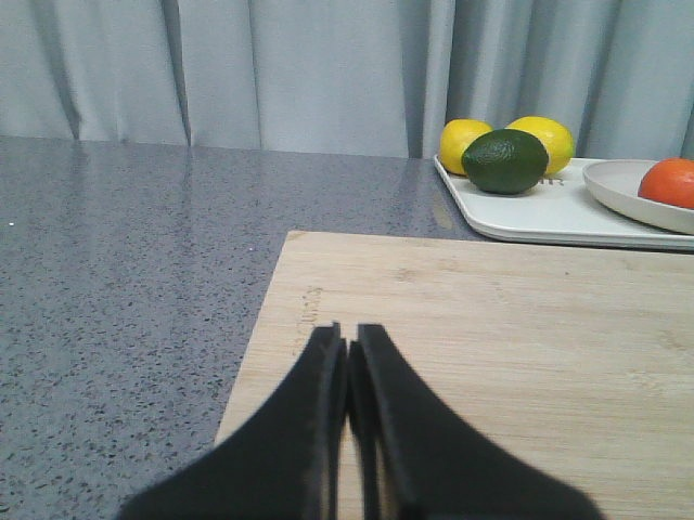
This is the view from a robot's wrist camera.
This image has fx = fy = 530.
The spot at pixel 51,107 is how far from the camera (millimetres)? Its depth is about 663 mm.
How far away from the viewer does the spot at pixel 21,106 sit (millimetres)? Estimated at 661 mm.
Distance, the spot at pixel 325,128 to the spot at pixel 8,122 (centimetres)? Around 39.6 cm, point to point.
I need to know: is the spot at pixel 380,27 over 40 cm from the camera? yes
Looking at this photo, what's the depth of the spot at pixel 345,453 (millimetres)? Somewhere near 190 mm.
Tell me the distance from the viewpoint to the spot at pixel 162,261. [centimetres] About 36.8 cm.
